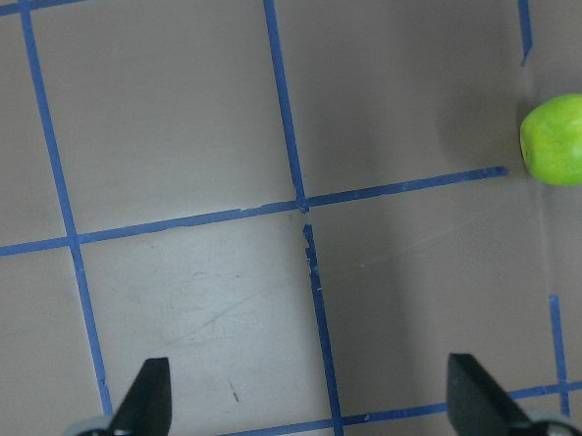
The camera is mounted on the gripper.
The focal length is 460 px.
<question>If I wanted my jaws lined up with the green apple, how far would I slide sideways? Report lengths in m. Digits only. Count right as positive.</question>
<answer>0.234</answer>
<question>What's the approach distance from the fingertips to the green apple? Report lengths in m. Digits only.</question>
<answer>0.254</answer>
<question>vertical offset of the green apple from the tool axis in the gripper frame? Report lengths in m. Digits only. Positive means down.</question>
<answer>-0.096</answer>
